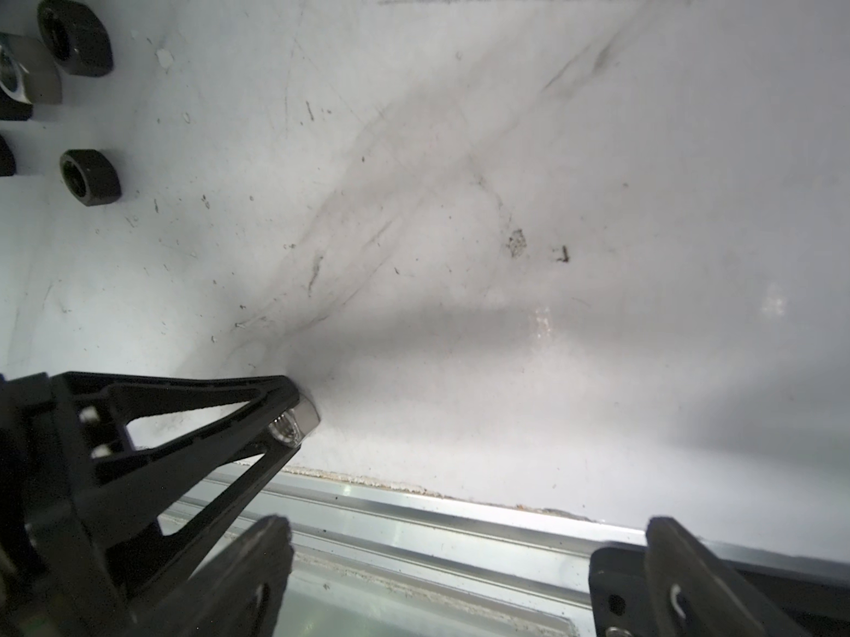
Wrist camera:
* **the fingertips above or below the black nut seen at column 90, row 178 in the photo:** Below.
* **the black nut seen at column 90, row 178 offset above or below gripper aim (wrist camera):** 7.1 cm up.
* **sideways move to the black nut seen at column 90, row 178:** 17.2 cm to the left.
